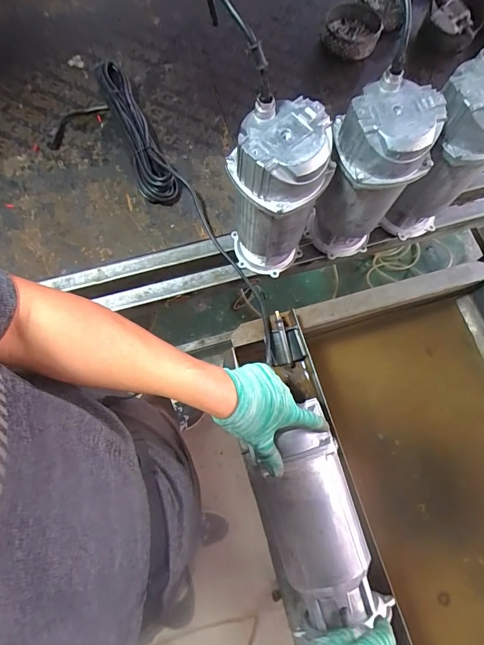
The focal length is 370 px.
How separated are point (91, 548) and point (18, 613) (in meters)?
0.087

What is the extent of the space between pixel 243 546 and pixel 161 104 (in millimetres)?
1387

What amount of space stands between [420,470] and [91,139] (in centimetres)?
102.6

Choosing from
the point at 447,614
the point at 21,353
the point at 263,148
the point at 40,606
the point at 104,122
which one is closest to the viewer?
the point at 40,606

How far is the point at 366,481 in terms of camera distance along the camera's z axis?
0.813 meters

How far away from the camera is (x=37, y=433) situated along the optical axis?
28.4 cm

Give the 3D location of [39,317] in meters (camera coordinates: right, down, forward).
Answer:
(-0.203, -0.005, 0.367)

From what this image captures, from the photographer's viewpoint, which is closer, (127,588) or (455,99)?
(127,588)

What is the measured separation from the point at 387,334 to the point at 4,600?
2.733ft

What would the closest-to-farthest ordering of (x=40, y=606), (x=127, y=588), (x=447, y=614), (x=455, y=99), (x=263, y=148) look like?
1. (x=40, y=606)
2. (x=127, y=588)
3. (x=263, y=148)
4. (x=455, y=99)
5. (x=447, y=614)

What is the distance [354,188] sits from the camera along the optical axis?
535 millimetres

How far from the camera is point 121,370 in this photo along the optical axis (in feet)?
1.319

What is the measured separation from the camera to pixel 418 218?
0.726 metres

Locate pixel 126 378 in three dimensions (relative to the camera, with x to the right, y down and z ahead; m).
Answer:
(-0.129, 0.062, 0.408)

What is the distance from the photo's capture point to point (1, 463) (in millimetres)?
237

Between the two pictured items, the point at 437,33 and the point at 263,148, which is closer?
the point at 263,148

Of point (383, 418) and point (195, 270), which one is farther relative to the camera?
point (383, 418)

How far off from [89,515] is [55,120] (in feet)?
2.841

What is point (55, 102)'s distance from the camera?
843 mm

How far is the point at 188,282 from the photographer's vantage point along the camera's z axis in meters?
0.719

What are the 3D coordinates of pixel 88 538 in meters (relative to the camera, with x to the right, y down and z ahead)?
(-0.125, 0.177, 0.301)

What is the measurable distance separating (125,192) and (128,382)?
51.4 centimetres

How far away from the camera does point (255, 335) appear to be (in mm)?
683
